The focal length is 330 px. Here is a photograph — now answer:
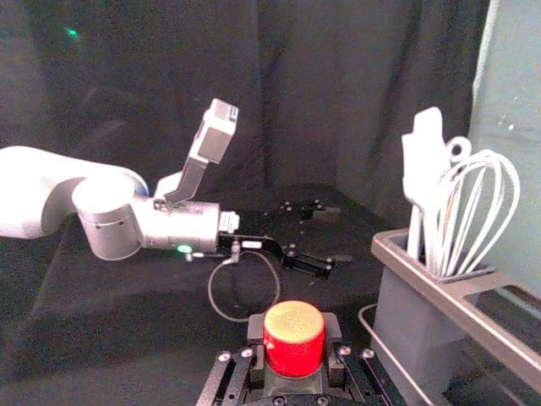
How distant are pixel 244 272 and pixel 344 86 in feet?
1.684

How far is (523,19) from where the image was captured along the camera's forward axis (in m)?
0.664

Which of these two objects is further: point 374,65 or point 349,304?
point 374,65

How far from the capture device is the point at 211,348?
1.199ft

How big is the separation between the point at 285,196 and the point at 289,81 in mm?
265

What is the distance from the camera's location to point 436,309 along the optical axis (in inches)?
8.95

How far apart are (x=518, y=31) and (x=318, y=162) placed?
1.610 ft

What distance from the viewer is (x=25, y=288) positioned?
0.778 meters

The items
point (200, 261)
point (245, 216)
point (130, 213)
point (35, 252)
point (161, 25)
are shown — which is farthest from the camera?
point (35, 252)

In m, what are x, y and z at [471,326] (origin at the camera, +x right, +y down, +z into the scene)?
(0.114, 0.069, 0.187)

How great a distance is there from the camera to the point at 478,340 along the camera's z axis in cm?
18.3

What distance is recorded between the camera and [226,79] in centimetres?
70.8

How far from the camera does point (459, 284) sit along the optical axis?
0.212 metres

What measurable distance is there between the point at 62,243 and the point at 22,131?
0.293 m

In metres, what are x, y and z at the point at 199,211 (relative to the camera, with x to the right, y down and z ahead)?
(-0.077, 0.009, 0.363)

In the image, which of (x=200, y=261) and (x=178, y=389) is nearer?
(x=178, y=389)

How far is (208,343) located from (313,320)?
26.7 cm

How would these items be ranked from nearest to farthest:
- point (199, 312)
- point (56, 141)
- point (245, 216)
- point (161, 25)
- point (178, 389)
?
point (178, 389) → point (245, 216) → point (199, 312) → point (161, 25) → point (56, 141)

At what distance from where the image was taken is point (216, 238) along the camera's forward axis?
0.363 metres

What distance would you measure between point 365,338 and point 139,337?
0.260 metres

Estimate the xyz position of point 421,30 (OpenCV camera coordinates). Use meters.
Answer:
(0.335, -0.383, 0.731)

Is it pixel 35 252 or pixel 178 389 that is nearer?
pixel 178 389

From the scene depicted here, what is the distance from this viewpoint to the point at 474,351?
1.239ft
